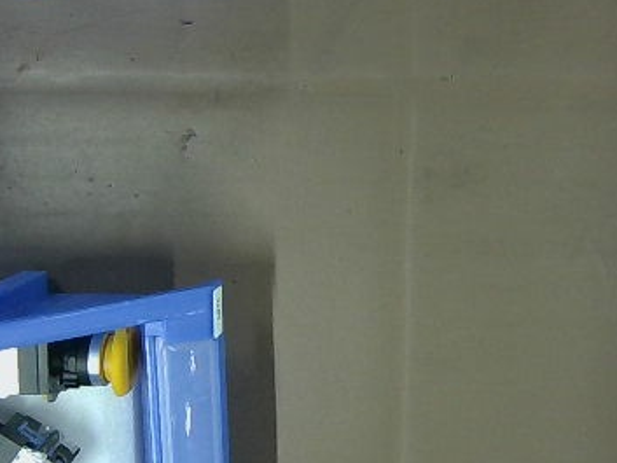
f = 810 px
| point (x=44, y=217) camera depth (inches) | 18.0 |
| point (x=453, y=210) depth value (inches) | 17.3 |
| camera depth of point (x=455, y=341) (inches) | 17.7 |
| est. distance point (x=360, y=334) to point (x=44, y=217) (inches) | 7.4 |
